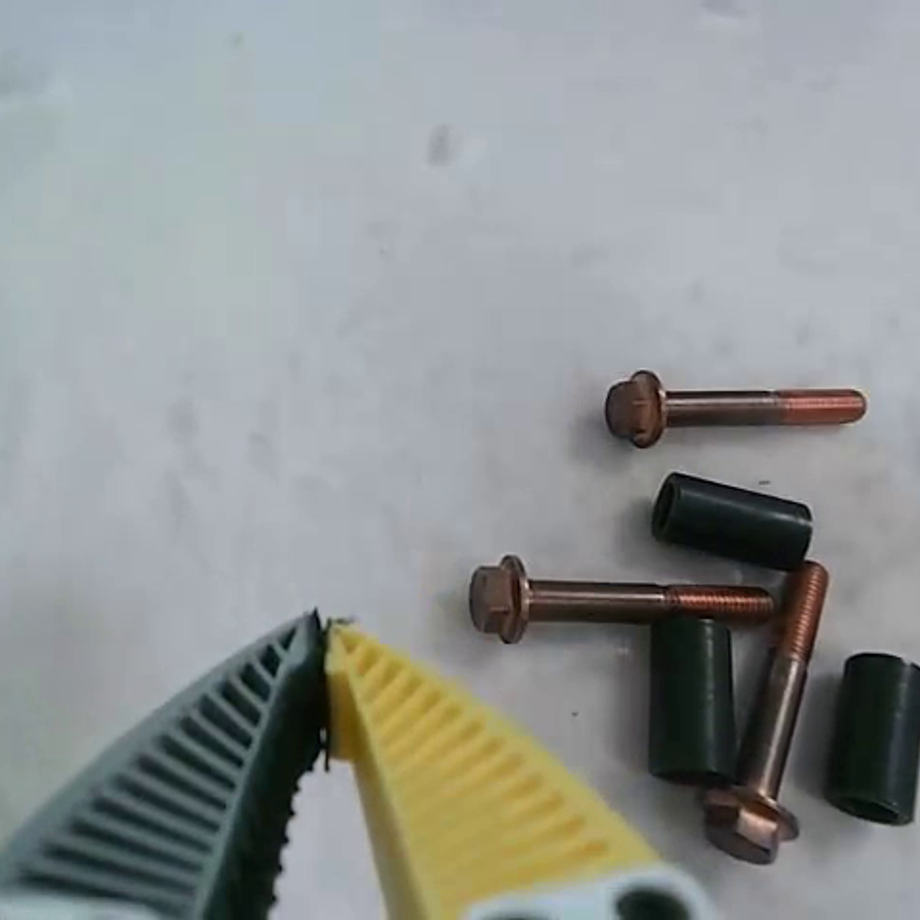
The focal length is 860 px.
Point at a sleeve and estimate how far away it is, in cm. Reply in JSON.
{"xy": [690, 696], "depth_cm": 20.3}
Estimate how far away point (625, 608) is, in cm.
21.6
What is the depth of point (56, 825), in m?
0.09
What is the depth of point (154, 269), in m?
0.27
